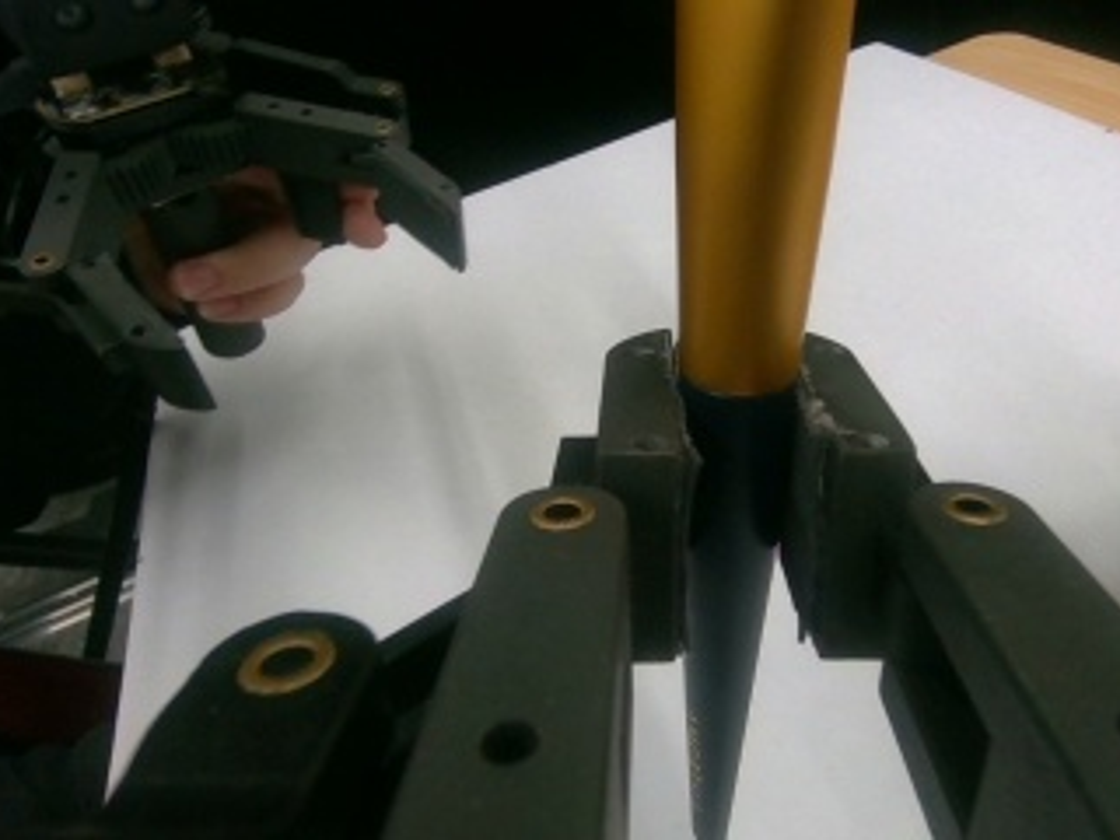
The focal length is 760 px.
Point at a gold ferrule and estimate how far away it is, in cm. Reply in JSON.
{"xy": [764, 47], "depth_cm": 6.9}
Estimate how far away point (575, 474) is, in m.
0.093
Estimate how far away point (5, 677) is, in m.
0.347
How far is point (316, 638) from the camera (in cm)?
6.3
